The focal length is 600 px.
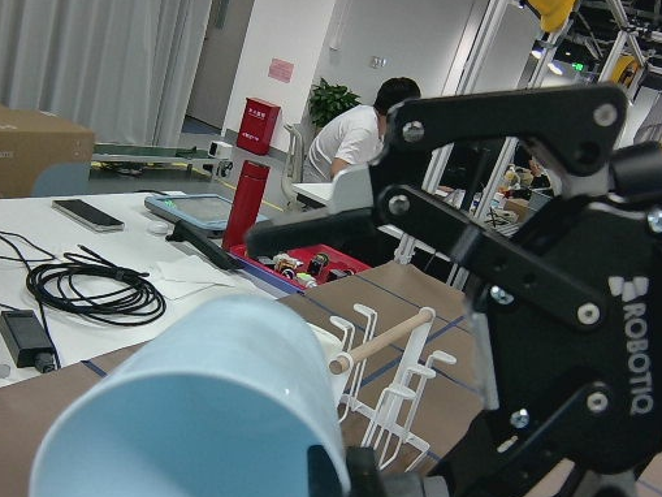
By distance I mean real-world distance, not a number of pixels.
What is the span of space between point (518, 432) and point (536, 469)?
0.011 m

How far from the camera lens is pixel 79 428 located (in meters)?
0.143

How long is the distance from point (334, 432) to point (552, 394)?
2.68 inches

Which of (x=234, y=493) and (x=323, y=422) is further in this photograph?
(x=234, y=493)

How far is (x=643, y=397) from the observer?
173mm

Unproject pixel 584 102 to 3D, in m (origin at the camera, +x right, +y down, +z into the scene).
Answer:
(0.065, -0.037, 0.158)

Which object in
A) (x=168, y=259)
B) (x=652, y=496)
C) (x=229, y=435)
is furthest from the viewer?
(x=168, y=259)

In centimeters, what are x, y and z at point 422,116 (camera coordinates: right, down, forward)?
(2.3, -3.4, 15.8)

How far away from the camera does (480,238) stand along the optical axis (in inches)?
6.36

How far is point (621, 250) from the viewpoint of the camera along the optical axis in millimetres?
166

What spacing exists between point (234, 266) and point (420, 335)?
0.667 m

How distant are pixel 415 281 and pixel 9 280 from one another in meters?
0.854

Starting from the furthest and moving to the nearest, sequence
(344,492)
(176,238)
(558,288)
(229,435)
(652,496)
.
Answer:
(176,238) → (652,496) → (229,435) → (558,288) → (344,492)

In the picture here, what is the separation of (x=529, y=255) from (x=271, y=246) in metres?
0.070

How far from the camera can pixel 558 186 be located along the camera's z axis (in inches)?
6.76

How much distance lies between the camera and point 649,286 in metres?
0.167

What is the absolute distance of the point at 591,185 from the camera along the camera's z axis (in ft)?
0.547

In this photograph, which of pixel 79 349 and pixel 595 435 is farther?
pixel 79 349

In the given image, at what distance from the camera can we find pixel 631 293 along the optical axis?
167 millimetres

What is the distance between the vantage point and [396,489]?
193 millimetres

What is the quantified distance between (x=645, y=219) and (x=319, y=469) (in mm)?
108

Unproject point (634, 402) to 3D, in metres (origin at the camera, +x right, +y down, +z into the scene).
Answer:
(0.085, 0.044, 0.173)

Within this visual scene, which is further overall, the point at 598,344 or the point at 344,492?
the point at 598,344
